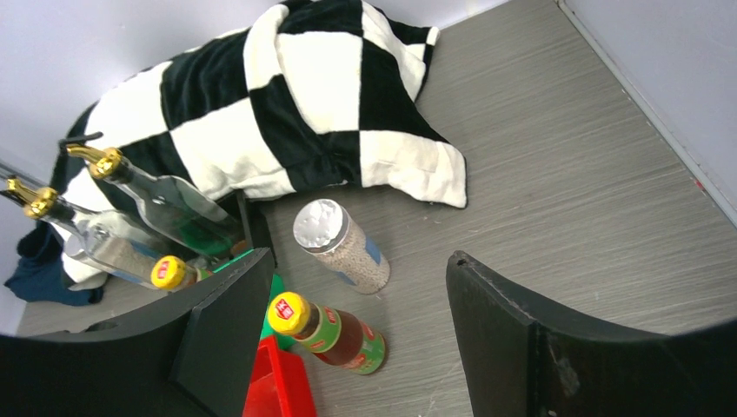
The jar at 328,234 has a width of 53 millimeters.
The 3D distance between the jar at 328,234 and the yellow-capped sauce bottle at 336,336 comes to 95 millimeters.
From the look of it, the jar at 328,234 is 366 millimeters from the camera.
Along the camera's viewing axis, the yellow-capped sauce bottle at 336,336 is 335 millimeters out.
